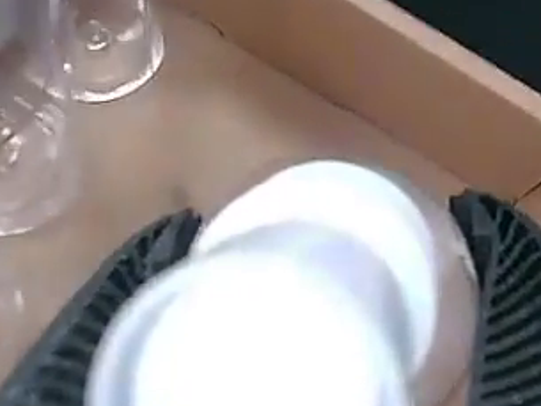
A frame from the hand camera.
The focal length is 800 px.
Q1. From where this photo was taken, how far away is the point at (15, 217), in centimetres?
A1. approx. 22.0cm

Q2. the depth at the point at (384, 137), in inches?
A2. approx. 9.0in

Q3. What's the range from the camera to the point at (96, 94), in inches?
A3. approx. 9.1in

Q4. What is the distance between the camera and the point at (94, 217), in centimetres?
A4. approx. 22.1cm

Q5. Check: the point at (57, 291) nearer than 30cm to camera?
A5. yes

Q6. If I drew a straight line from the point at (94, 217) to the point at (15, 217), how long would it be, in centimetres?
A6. approx. 2.0cm

